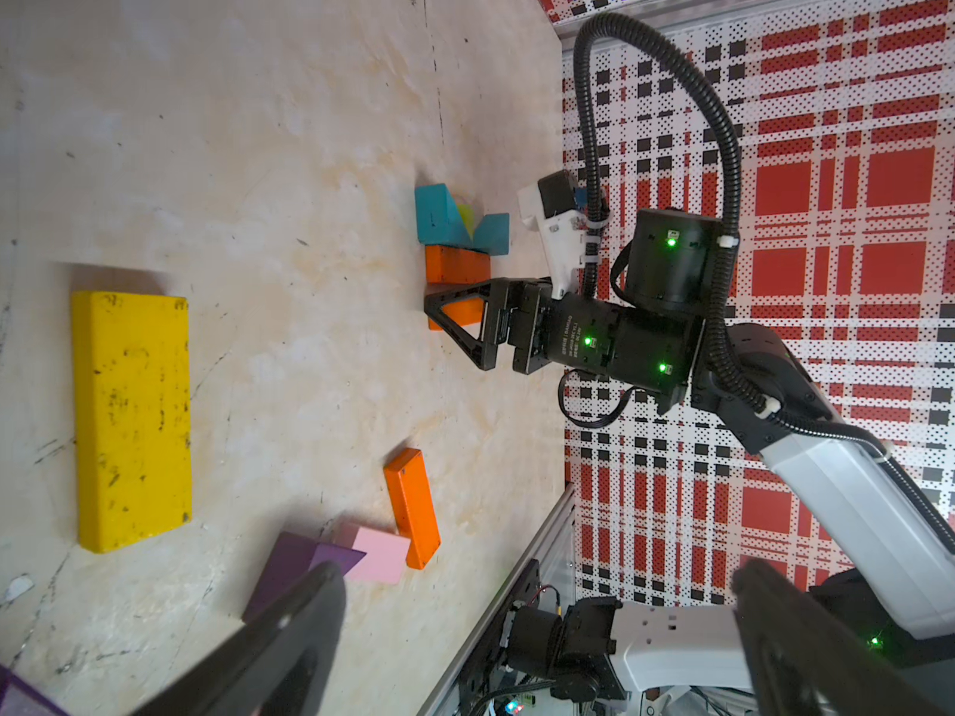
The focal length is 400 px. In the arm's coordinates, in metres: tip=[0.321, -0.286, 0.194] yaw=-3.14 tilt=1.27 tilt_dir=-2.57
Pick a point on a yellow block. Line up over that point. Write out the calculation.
Yellow block: at (133, 421)
Going straight down, the gripper lands at: (133, 509)
Offset right in the picture ≈ -0.003 m
Offset up in the picture ≈ 0.031 m
Picture right, in the arm's axes = (cos(yaw), sin(yaw)) = (cos(-3.14), sin(-3.14)) = (-1.000, -0.002)
Picture up, in the arm's axes = (-sin(yaw), cos(yaw)) = (0.002, -1.000)
Move = offset right × picture right + offset up × picture up = -0.003 × (-1.000, -0.002) + 0.031 × (0.002, -1.000) = (0.003, -0.031) m
Target = tip + move = (0.321, -0.286) + (0.003, -0.031) = (0.324, -0.317) m
Distance to move = √(0.003² + (-0.031)²) = 0.031 m
Lined up before moving (within 0.02 m)? 0.031 ≥ 0.02, so no
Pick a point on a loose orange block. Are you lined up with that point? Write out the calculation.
Loose orange block: at (412, 508)
Going straight down, the gripper lands at: (133, 509)
Offset right in the picture ≈ 0.167 m
Offset up in the picture ≈ -0.044 m
Picture right, in the arm's axes = (cos(yaw), sin(yaw)) = (cos(-3.14), sin(-3.14)) = (-1.000, -0.002)
Picture up, in the arm's axes = (-sin(yaw), cos(yaw)) = (0.002, -1.000)
Move = offset right × picture right + offset up × picture up = 0.167 × (-1.000, -0.002) + (-0.044) × (0.002, -1.000) = (-0.167, 0.044) m
Target = tip + move = (0.321, -0.286) + (-0.167, 0.044) = (0.154, -0.242) m
Distance to move = √((-0.167)² + 0.044²) = 0.173 m
Lined up (within 0.02 m)? 0.173 ≥ 0.02, so no
